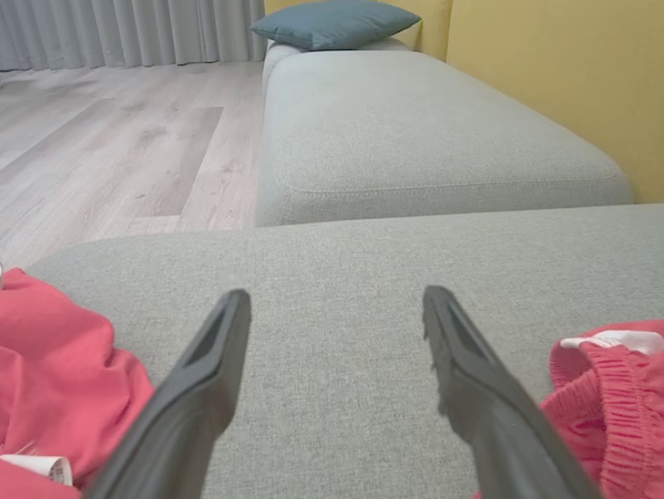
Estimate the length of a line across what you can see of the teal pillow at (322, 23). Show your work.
Physical size ≈ 61.9 cm
Endpoints: (254, 23), (415, 23)
Size in pixels = 415 − 254 = 161 px
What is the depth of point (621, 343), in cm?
22.3
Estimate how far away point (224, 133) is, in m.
1.901
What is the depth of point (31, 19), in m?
3.124
